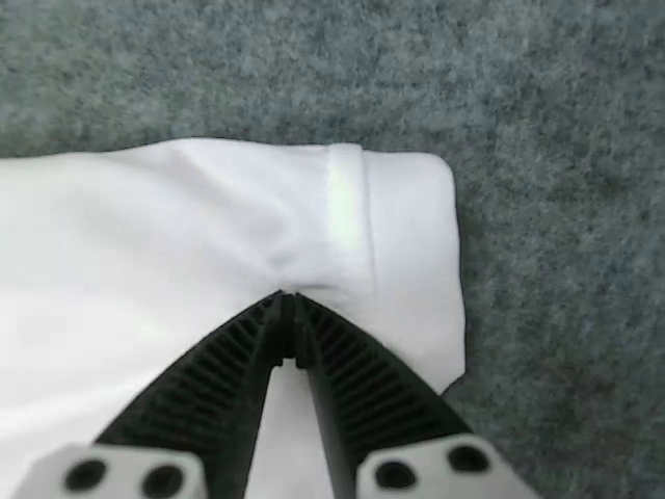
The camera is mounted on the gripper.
- Please report the distance between the lens and the spot at pixel (513, 205). I need it in m.
- 0.12 m
- What depth would a depth sensor at the camera report for the spot at pixel (238, 35), in m?
- 0.11 m
- Can you tell how far the spot at pixel (527, 333) is from the camera, in m?
- 0.12 m
- Give the depth of the spot at pixel (321, 253) relative to the camera. I need it in m.
- 0.12 m
- camera to the spot at pixel (657, 322) distance pls
I need it in m.
- 0.12 m
- Could you estimate how far the spot at pixel (201, 283) is from the camera, in m?
- 0.12 m
- dist the spot at pixel (527, 333) to the spot at pixel (657, 322), in m?
- 0.03 m
